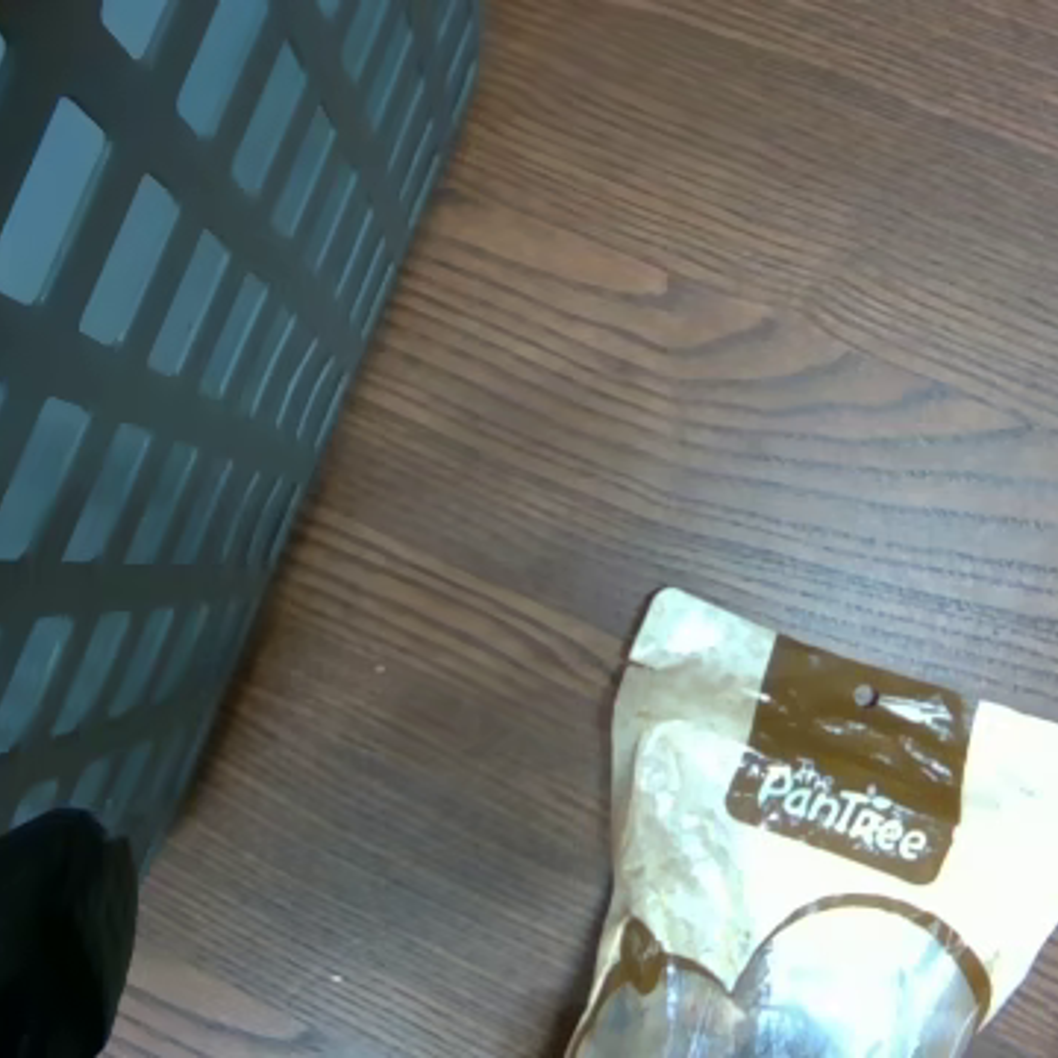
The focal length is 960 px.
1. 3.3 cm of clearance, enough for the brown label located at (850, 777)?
No.
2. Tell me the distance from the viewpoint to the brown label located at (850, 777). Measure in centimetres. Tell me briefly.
The camera is 30.2 cm from the brown label located at (850, 777).
